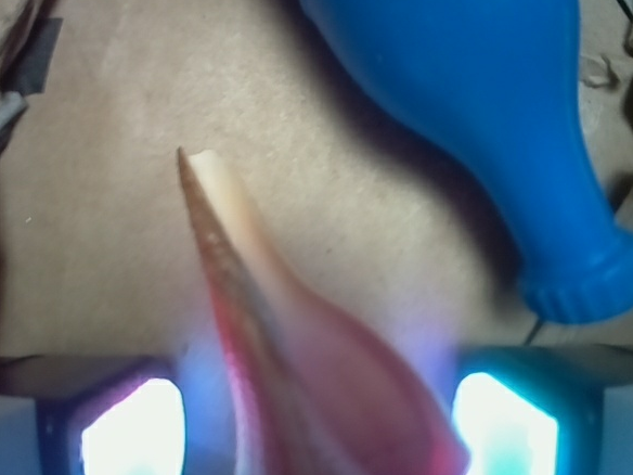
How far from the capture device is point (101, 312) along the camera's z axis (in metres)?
0.059

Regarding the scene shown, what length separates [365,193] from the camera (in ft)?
0.205

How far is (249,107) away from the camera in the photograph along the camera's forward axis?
61mm

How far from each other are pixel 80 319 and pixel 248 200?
3.6 centimetres

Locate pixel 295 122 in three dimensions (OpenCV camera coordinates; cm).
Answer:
(-0.4, -2.0, 6.2)

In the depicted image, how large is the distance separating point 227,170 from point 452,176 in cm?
3.9

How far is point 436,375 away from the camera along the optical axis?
0.065 metres

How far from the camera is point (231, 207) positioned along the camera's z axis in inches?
2.39

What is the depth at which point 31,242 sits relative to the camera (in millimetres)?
58

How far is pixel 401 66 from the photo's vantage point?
4.8 cm

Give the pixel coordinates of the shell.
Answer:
[302,366]

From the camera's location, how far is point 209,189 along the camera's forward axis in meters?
0.060

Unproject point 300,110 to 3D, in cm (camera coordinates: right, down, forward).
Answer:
(-0.3, -2.2, 6.2)

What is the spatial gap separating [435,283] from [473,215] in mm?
14

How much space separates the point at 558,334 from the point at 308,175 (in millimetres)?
56
